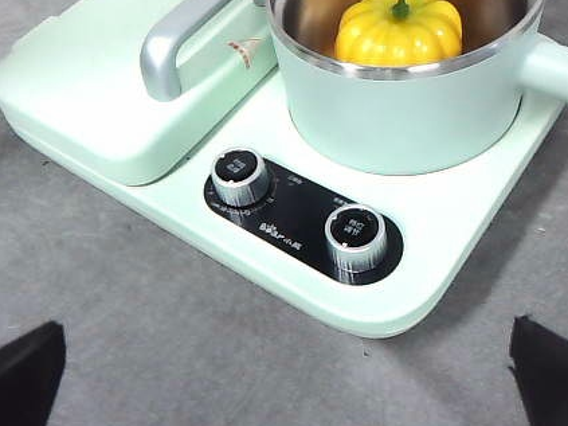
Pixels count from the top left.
Q1. Estimate how far from the lens the grey table at (181,385) is. No need to be exact. Answer in a sentence.
A1. I'd say 37 centimeters.

Q2. Estimate how far from the lens the pumpkin at (400,26) is. No need to be exact. Answer in a sentence.
A2. I'd say 37 centimeters.

Q3. Estimate how far from the lens the surface at (8,65) is. No need to be exact. Answer in a sentence.
A3. I'd say 44 centimeters.

Q4. Estimate how far from the lens the surface at (300,104) is. No need to be exact. Answer in a sentence.
A4. I'd say 37 centimeters.

